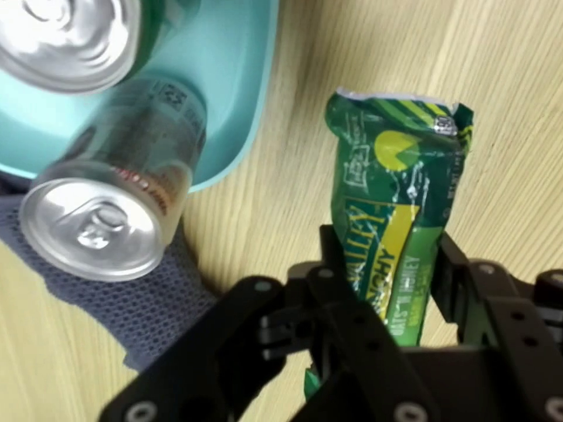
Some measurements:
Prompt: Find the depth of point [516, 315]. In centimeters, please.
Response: 9.5

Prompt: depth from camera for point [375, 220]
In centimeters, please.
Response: 13.9

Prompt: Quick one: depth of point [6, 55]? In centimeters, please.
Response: 13.1

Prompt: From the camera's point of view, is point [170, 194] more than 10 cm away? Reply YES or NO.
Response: YES

